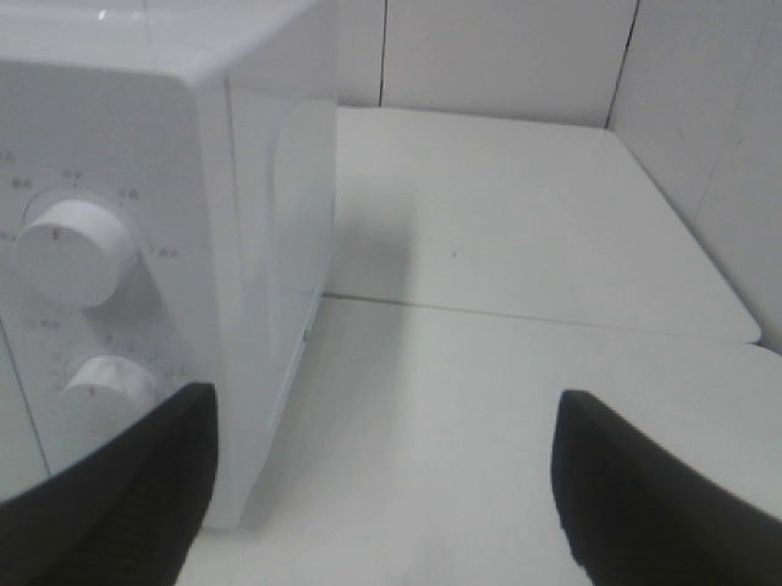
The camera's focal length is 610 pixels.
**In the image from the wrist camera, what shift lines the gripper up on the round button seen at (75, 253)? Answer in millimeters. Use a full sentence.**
Lining up the fingers on the round button seen at (75, 253) means moving them 107mm left and 2mm up.

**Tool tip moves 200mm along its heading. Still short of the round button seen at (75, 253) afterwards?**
no

